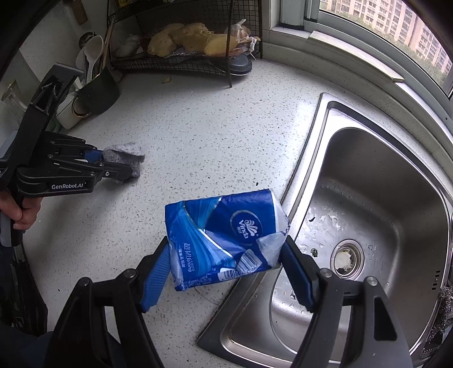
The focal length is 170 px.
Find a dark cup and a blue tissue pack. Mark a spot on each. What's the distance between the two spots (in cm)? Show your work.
Dark cup: at (98, 95), depth: about 24.4 cm
Blue tissue pack: at (230, 237), depth: about 10.3 cm
Difference across the image: about 36.3 cm
Depth difference = 24.4 - 10.3 = 14.1 cm
Straight-line distance = sqrt(difference across the image^2 + depth difference^2) = sqrt(36.3^2 + 14.1^2) = 38.9 cm
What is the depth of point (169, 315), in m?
0.144
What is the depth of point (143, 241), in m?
0.177
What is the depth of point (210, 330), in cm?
13.1
